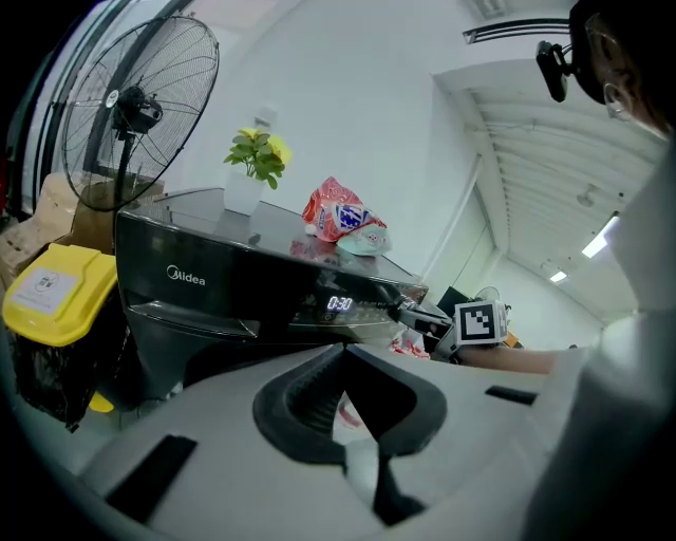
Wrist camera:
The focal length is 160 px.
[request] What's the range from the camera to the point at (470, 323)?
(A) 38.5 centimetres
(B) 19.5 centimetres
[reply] (B)
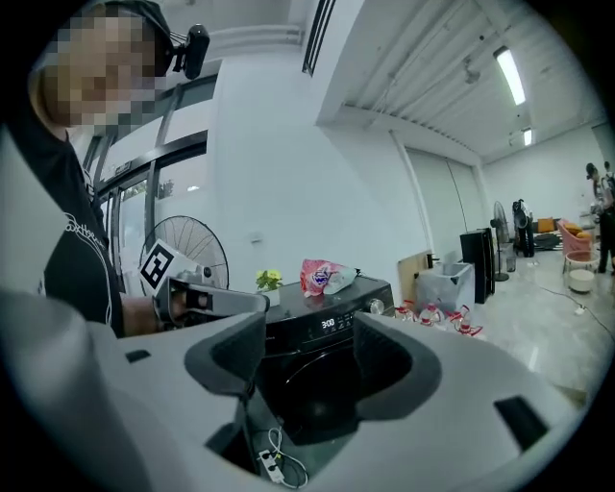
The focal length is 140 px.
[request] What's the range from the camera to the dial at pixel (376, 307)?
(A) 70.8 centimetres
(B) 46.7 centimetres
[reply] (B)
